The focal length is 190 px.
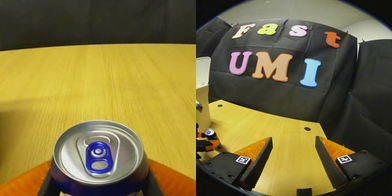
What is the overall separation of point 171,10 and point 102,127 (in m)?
0.68

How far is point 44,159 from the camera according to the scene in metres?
0.22

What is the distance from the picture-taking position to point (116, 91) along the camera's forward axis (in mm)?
358

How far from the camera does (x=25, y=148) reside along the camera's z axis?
0.774 feet

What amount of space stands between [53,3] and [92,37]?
217mm

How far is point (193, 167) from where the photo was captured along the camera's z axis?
0.19 metres

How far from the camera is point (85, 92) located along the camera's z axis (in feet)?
1.18

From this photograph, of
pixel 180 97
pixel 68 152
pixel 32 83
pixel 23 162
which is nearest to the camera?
pixel 68 152

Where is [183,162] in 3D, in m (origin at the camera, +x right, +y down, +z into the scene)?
(0.108, 0.096, 0.203)

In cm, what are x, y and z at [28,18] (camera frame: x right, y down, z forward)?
(-27.3, -34.2, 60.4)

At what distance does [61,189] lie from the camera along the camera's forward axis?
0.11m

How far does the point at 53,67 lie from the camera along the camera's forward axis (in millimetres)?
468

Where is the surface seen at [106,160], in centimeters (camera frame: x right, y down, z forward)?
(0.5, 4.3, 10.4)

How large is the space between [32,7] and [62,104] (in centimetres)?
50.5

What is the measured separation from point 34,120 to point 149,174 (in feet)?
0.73

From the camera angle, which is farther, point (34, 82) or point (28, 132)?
point (34, 82)

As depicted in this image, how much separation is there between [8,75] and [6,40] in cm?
32.7

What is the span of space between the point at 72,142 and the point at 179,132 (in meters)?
0.19

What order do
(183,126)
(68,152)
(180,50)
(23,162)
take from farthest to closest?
(180,50), (183,126), (23,162), (68,152)

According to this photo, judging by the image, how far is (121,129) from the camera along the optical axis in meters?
0.12

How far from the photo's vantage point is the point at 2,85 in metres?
0.39

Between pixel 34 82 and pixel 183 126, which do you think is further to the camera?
pixel 34 82

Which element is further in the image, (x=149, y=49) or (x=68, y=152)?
(x=149, y=49)
